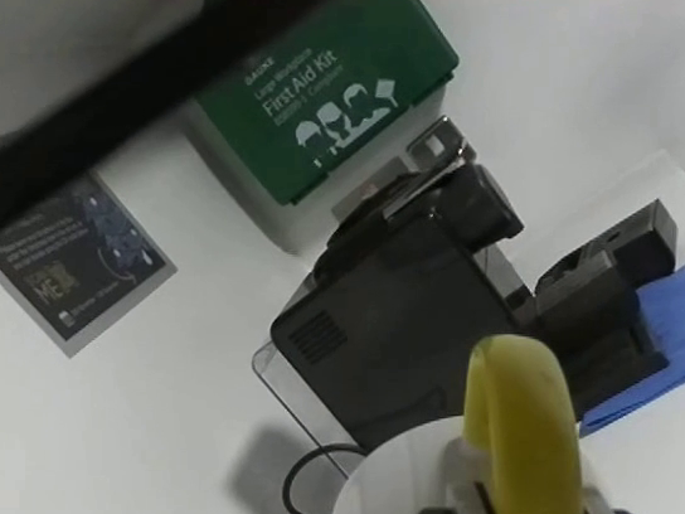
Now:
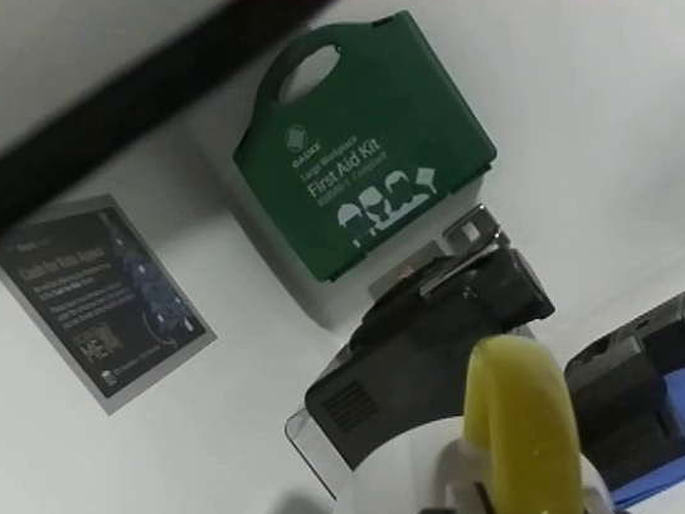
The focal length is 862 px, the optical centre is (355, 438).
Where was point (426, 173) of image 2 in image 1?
[386, 85]
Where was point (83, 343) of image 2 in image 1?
[37, 283]
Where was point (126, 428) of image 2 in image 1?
[88, 370]
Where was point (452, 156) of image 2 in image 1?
[412, 66]
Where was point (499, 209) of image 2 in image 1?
[463, 120]
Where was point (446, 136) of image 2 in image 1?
[405, 45]
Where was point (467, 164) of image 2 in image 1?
[428, 74]
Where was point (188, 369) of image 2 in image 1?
[149, 305]
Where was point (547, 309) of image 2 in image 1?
[515, 227]
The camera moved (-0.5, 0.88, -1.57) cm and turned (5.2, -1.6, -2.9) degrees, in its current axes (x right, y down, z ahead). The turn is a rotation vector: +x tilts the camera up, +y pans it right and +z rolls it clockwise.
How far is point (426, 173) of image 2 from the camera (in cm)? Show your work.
In image 1: (386, 85)
Lens distortion: small
Corrected for the turn = (386, 85) rotated by (-5.2, 1.6, 2.9) degrees = (424, 175)
Shift in x = 424 - 426 = -2 px, too small to triangulate
Estimated depth ≈ 129.7 cm
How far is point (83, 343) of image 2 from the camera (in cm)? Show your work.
In image 1: (37, 283)
Lens distortion: small
Corrected for the turn = (37, 283) rotated by (-5.2, 1.6, 2.9) degrees = (74, 349)
Shift in x = 74 - 83 = -9 px, too small to triangulate
Estimated depth ≈ 89.0 cm
